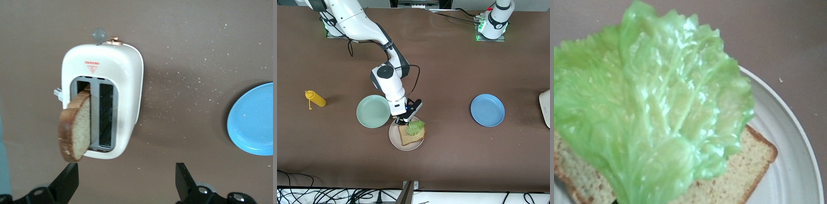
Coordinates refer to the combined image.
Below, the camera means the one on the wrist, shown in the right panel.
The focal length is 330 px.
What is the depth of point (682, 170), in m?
0.127
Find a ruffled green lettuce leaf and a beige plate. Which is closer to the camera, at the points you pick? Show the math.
Ruffled green lettuce leaf: pixel (647, 100), depth: about 12.9 cm
Beige plate: pixel (793, 173), depth: about 24.2 cm
Comparison: 12.9 < 24.2
Closer: ruffled green lettuce leaf
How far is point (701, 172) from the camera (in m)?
0.136
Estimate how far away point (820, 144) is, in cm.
27.4
